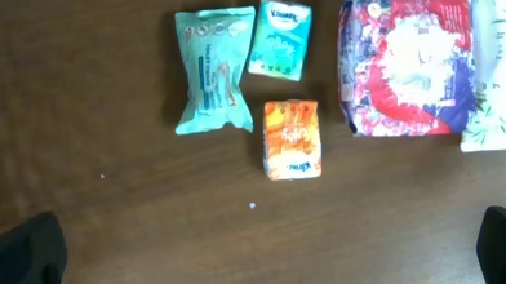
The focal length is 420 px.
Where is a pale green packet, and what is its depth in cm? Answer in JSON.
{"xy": [214, 31], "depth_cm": 39.7}
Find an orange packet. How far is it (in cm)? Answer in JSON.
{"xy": [292, 120], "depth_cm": 40.7}
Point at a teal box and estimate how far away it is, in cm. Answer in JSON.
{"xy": [283, 20], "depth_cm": 41.4}
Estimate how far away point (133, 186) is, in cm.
41.8
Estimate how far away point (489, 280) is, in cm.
9.1
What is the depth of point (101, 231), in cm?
41.2
